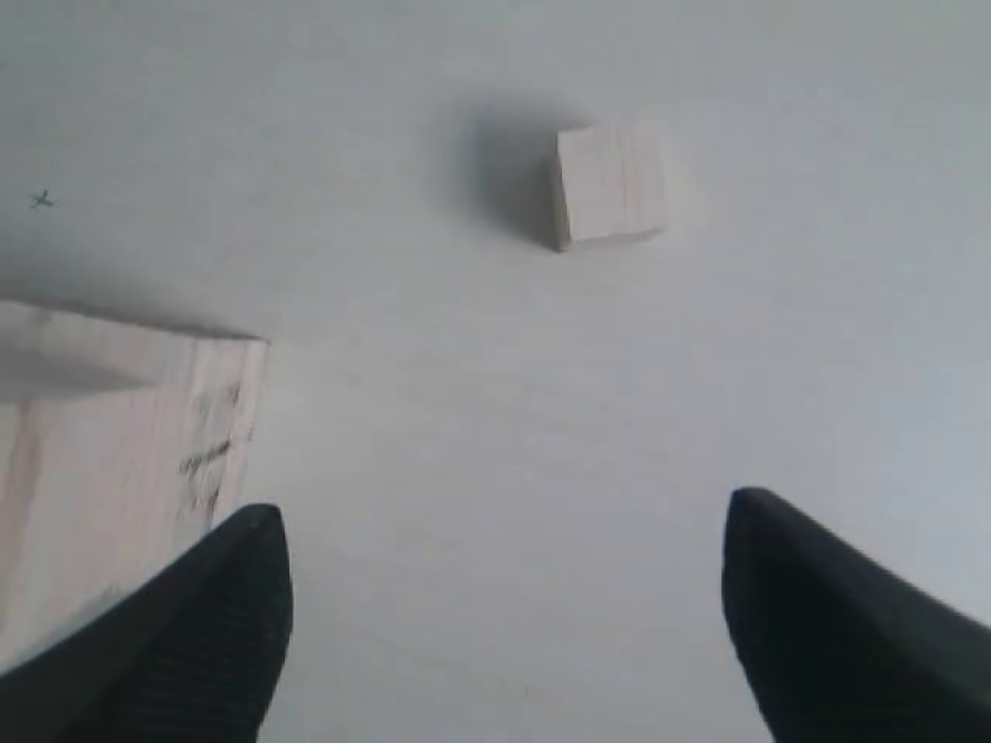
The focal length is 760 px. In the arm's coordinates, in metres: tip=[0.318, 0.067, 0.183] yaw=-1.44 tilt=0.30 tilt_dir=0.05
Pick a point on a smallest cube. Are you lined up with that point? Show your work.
Smallest cube: pixel (607, 169)
Where the gripper would land: (476, 394)
Offset right in the image ≈ 0.046 m
Offset up in the image ≈ 0.090 m
Image right, in the arm's axes = (cos(yaw), sin(yaw)) = (cos(-1.44), sin(-1.44)) = (0.130, -0.991)
Image up, in the arm's axes = (-sin(yaw), cos(yaw)) = (0.991, 0.130)
Move = offset right × image right + offset up × image up = 0.046 × (0.130, -0.991) + 0.090 × (0.991, 0.130) = (0.095, -0.034) m
New position = tip + move = (0.318, 0.067) + (0.095, -0.034) = (0.413, 0.033) m
Length of the move = √(0.095² + (-0.034)²) = 0.101 m
Lined up (within 0.02 m)? 0.101 ≥ 0.02, so no
